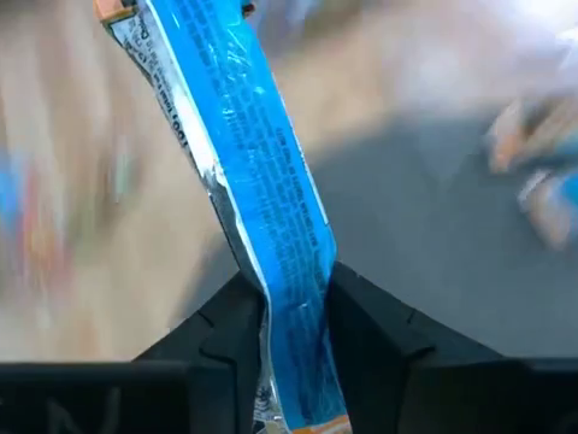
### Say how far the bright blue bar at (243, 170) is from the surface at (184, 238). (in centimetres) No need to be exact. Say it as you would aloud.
nineteen centimetres

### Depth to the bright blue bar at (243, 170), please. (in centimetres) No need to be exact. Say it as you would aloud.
nine centimetres

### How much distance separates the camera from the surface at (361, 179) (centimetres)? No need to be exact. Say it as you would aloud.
twenty-six centimetres

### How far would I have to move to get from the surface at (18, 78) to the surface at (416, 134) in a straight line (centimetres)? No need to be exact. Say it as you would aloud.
thirty-six centimetres

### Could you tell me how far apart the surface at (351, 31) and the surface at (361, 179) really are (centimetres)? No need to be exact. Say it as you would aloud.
thirteen centimetres

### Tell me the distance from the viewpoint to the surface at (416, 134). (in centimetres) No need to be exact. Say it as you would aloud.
twenty-six centimetres

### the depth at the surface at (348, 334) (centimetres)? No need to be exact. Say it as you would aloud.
eight centimetres

